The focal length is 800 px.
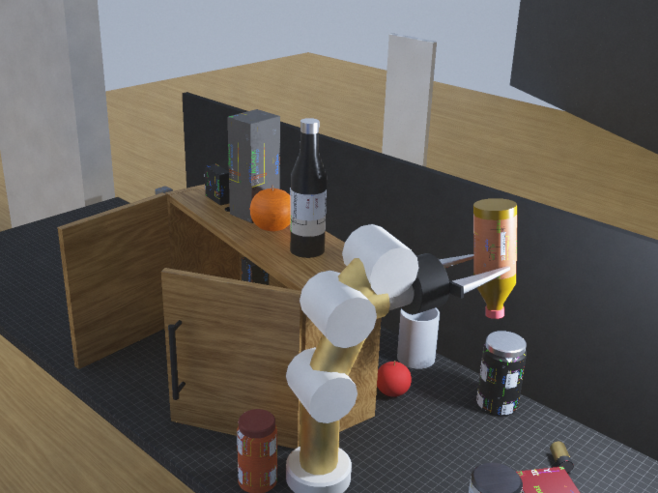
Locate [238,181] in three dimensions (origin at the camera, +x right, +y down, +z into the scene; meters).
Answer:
(-0.167, -0.120, 1.461)

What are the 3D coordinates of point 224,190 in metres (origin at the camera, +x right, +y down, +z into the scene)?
(-0.202, -0.108, 1.538)

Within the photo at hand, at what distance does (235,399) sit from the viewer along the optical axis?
1358mm

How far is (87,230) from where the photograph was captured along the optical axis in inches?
57.86

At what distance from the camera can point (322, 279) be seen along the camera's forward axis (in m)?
1.145

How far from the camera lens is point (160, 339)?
1.666m

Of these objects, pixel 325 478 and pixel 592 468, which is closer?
pixel 325 478

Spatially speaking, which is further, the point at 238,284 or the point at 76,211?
the point at 76,211

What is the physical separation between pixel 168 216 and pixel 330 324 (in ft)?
2.085

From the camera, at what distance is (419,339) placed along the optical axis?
1.570m

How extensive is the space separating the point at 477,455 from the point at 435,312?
12.90 inches

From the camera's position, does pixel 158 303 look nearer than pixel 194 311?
No

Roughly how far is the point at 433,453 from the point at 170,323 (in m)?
0.499

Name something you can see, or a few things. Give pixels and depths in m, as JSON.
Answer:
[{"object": "bottle", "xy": [495, 250], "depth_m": 1.243}, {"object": "mug", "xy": [417, 338], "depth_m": 1.569}]

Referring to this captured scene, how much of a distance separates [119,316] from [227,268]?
26.4cm

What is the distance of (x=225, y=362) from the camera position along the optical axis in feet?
4.365

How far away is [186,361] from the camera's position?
1354mm

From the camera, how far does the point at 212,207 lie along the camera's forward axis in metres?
1.537
